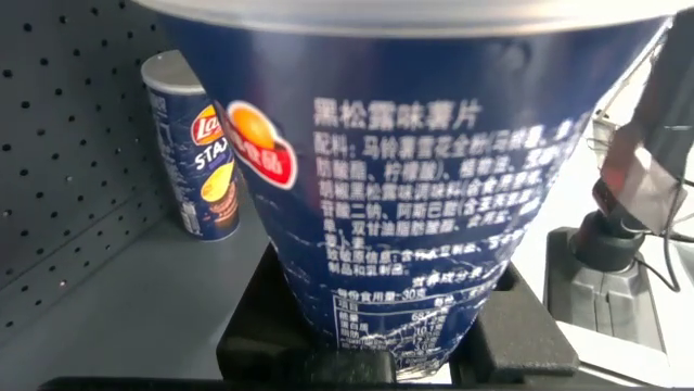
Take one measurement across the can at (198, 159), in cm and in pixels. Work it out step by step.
Actual size ≈ 21.0 cm
Endpoints: (165, 53), (224, 238)
Size in the image = √((224 - 165)² + (238 - 53)²) = 194 px
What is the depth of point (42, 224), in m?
0.314
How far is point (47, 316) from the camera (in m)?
0.344
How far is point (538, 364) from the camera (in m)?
0.065
